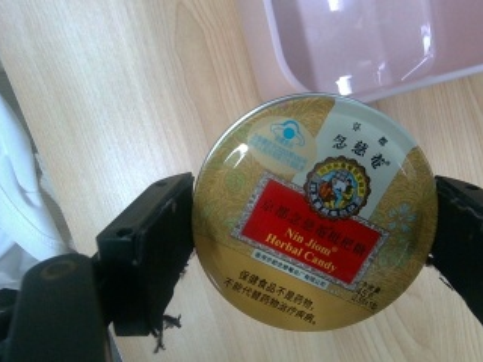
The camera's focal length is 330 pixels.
Taking the round candy tin at pixel (316, 199) as the fixed target, in which direction, right or left, must the white garment at pixel (8, 233) travel within the frame? right
In the picture, is the white garment at pixel (8, 233) further left or further right than the red label? left
Destination is the round candy tin at pixel (316, 199). Moving the white garment at pixel (8, 233) there: closer to the camera or farther from the camera? closer
From where the camera sits, is the white garment at pixel (8, 233) farther or closer than the red label? farther
Based on the image, is the round candy tin at pixel (316, 199) less than 4cm across? Answer yes or no. no
